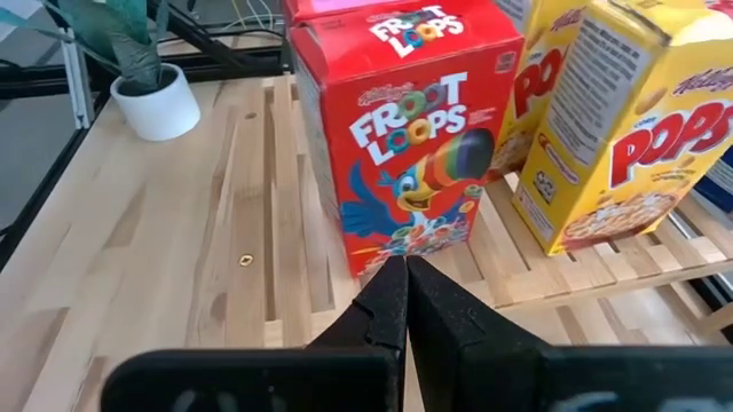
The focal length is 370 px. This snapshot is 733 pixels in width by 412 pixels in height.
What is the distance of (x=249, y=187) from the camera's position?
1.590ft

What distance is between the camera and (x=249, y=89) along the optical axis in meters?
0.636

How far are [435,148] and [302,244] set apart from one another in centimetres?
10.6

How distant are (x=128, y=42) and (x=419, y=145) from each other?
0.451 m

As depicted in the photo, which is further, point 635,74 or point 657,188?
point 657,188

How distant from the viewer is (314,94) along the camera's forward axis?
124 millimetres

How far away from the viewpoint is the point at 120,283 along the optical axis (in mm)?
394

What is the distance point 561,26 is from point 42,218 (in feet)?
1.912

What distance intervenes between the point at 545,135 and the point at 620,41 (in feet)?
0.190

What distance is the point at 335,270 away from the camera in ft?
0.675

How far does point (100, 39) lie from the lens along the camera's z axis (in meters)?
0.428

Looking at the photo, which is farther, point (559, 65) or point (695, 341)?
point (695, 341)

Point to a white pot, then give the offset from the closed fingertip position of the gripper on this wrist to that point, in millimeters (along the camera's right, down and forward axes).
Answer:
[159,102], offset (-309, -165, 402)

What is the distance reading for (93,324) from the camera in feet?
1.194

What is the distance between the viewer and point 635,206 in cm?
18.5

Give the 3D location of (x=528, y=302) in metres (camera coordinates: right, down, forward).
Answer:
(0.080, 0.050, 0.192)

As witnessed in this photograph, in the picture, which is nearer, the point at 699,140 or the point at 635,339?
the point at 699,140

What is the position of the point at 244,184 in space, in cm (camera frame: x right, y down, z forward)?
(-17.1, -3.0, 48.8)
